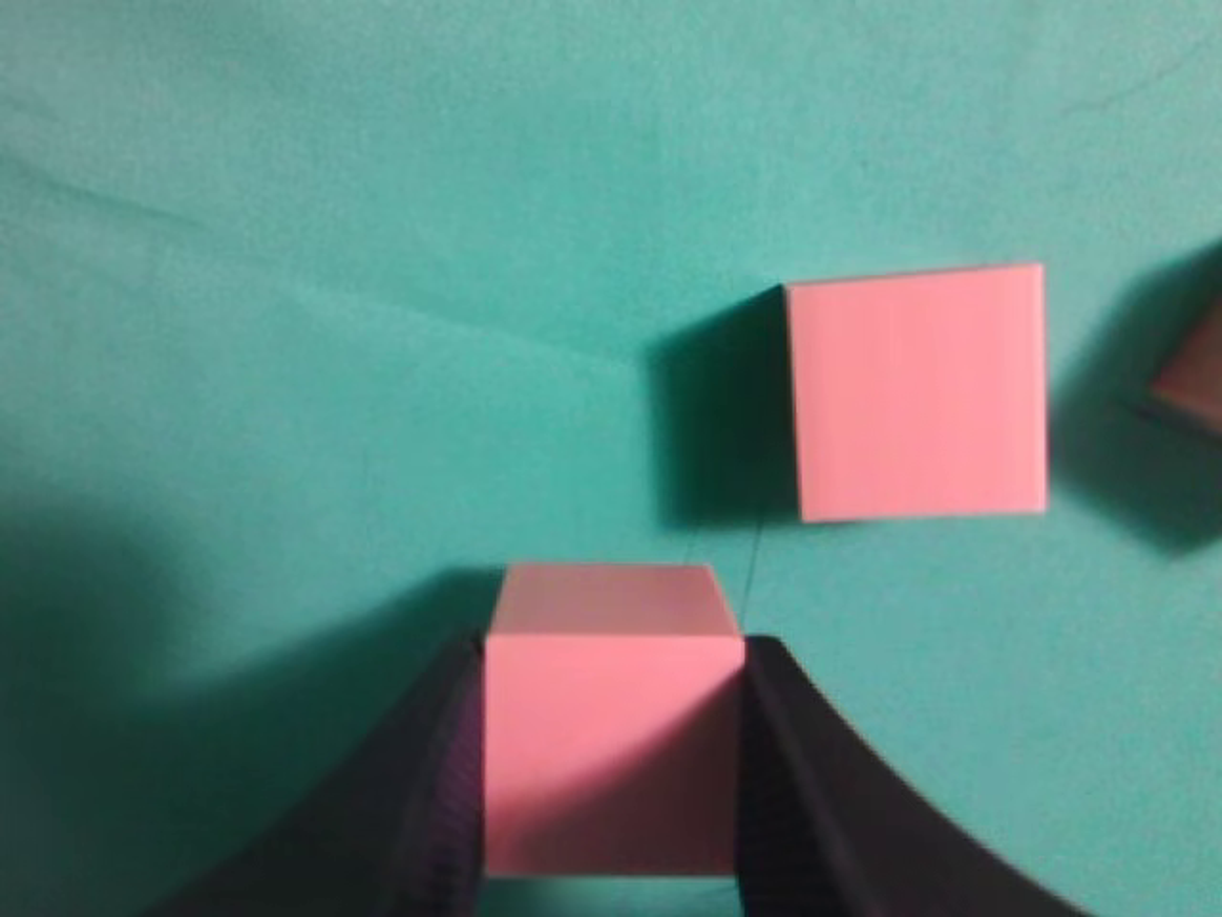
[INFO] the pink cube located at (613, 658) tip-to-tip length: 3.9 cm
[INFO] gripper opening for the pink cube located at (613, 658): 2.7 cm
